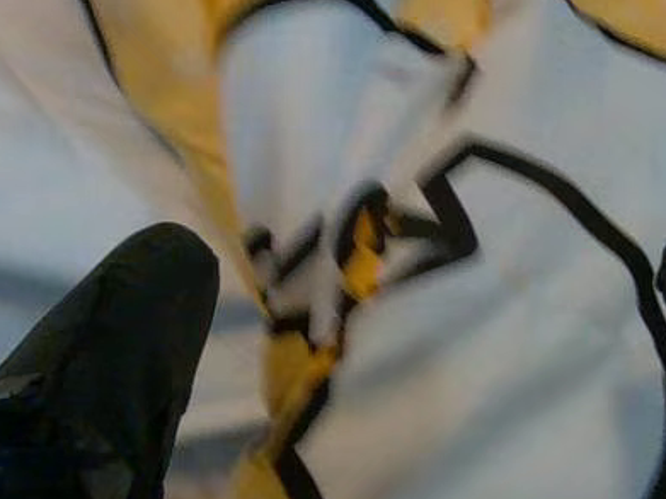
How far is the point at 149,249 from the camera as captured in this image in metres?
0.094

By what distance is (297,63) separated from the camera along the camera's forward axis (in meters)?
0.168

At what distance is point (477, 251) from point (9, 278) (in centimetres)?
12.8

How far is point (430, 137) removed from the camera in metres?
0.159

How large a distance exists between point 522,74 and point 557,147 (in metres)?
0.023

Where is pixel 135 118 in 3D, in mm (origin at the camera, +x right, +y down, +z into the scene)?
(-58, -39, 205)

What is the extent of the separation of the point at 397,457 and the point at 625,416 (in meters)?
0.052

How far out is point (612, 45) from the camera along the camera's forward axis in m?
0.189

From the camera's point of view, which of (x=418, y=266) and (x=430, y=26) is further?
(x=430, y=26)

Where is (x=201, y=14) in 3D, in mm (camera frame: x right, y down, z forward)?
(-32, -59, 170)

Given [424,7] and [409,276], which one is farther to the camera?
[424,7]

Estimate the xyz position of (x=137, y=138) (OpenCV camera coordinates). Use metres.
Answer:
(-0.057, -0.032, 0.204)

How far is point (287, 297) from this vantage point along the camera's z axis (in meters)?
0.162

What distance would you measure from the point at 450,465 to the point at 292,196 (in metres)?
0.069

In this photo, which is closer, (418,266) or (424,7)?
(418,266)

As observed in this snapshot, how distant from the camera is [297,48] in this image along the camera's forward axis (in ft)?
0.554

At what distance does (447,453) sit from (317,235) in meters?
0.055

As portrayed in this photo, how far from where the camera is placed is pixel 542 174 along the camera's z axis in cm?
15.8

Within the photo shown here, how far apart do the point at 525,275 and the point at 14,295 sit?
0.139 metres

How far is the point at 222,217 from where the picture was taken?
193 mm

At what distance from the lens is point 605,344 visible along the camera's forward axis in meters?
0.149
